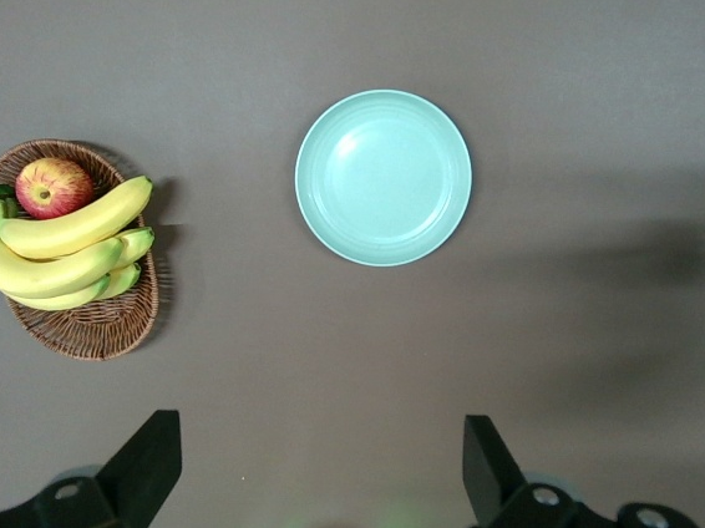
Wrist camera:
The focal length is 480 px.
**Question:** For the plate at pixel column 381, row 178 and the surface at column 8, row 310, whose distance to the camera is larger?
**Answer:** The surface at column 8, row 310 is further.

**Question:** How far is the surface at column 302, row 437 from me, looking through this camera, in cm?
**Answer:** Roughly 67.1 cm from the viewpoint.

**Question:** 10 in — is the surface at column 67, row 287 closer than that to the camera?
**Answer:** no

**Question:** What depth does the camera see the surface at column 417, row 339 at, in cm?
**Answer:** Approximately 61.9 cm.

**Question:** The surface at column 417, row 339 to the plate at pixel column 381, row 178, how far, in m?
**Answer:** Close to 0.209 m.

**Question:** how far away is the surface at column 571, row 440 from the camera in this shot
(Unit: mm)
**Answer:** Maybe 640 mm.

